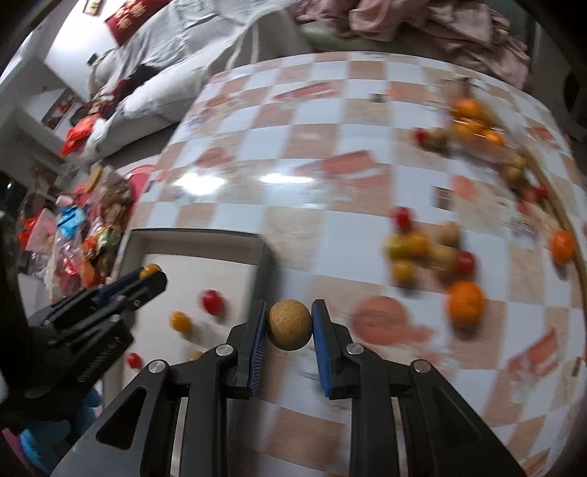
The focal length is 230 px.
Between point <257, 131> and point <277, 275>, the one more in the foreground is point <277, 275>.
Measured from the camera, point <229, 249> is 0.233 m away.
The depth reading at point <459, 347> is 0.138 m.
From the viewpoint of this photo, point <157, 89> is 0.916 m away.
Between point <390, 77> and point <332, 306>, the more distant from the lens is point <390, 77>.
